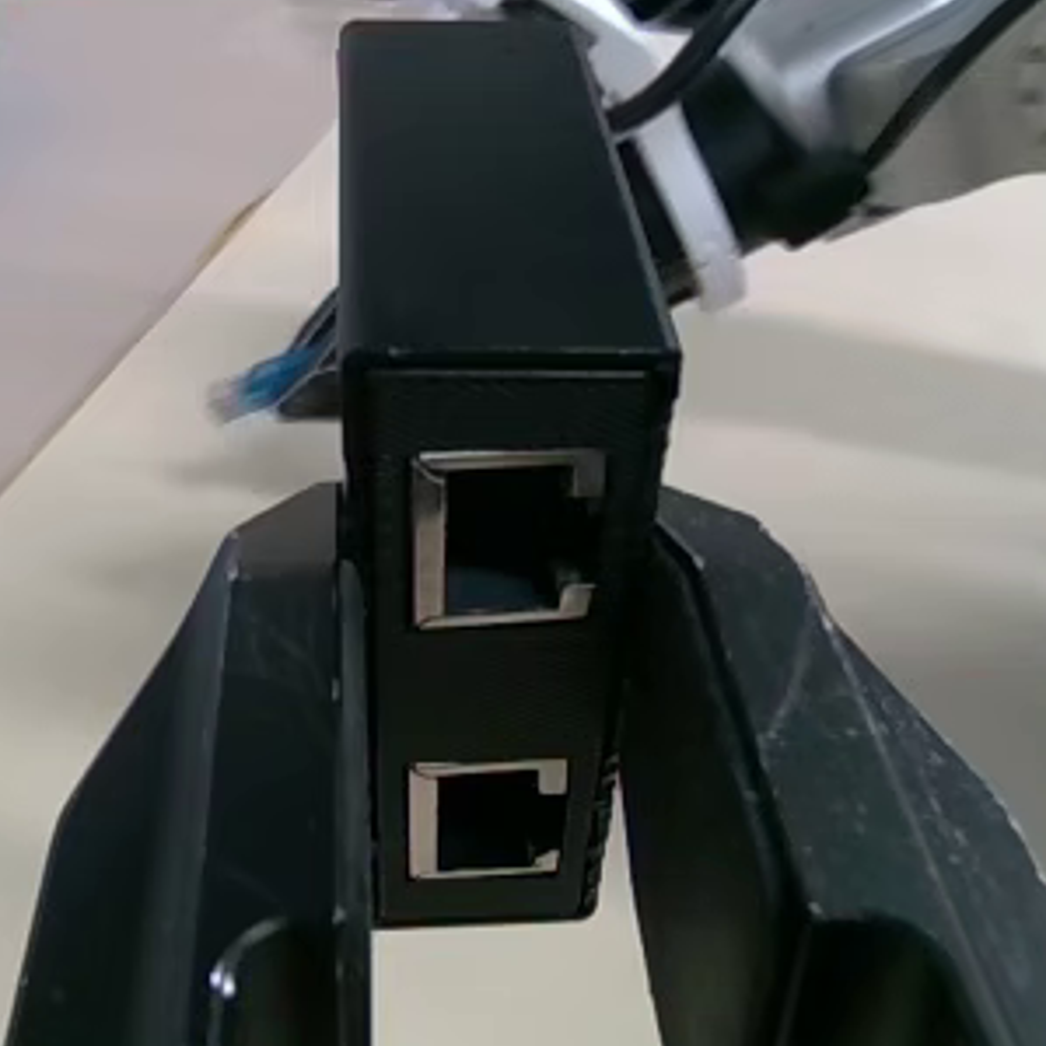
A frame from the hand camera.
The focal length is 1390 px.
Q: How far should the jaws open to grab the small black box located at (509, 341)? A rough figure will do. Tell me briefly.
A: About 2 centimetres, judging by the image.
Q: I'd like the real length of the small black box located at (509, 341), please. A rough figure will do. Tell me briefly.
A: About 7 centimetres.
